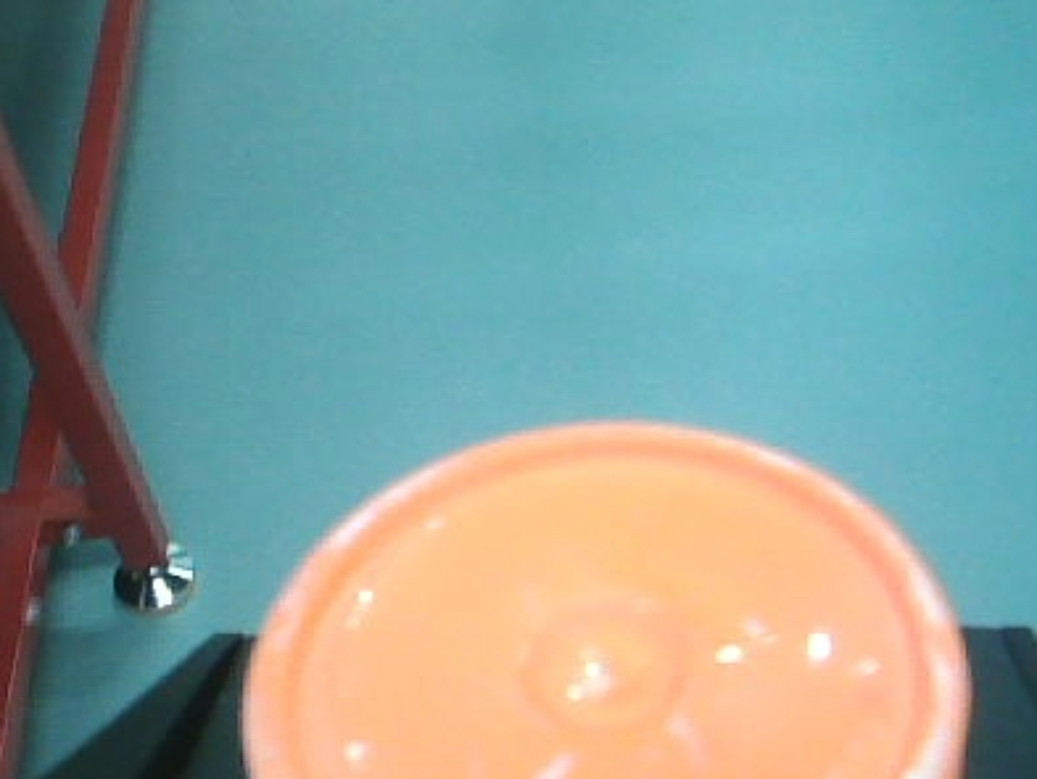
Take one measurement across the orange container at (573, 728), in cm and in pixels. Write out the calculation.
True size ~ 5.2 cm
Edge pixels: (244, 728), (967, 728)
Size in the image = 967 - 244 = 723 px
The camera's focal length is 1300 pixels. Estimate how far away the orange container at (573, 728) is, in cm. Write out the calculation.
Distance from the camera = focal length * true size / size in the image = 1300 * 5.2 / 723 = 9.3 cm
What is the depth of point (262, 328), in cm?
155.0
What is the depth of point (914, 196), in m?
1.751
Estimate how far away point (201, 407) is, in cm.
147.3
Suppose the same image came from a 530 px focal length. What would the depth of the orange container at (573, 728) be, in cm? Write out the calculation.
Distance from the camera = focal length * true size / size in the image = 530 * 5.2 / 723 = 3.8 cm
